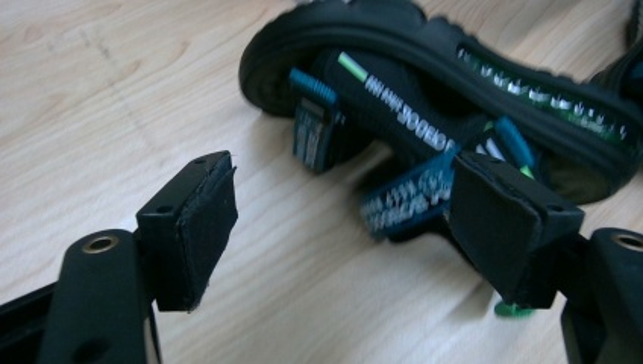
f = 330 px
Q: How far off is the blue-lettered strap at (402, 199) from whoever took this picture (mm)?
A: I'd say 127 mm.
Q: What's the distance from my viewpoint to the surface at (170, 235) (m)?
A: Somewhere near 0.072 m.
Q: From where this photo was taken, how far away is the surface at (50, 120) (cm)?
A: That's 18.9 cm.
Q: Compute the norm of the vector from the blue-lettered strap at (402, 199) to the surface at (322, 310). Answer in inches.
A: Roughly 2.7 in in a straight line.
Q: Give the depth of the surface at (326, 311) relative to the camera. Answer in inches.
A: Close to 6.2 in.
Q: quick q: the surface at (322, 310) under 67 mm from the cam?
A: no
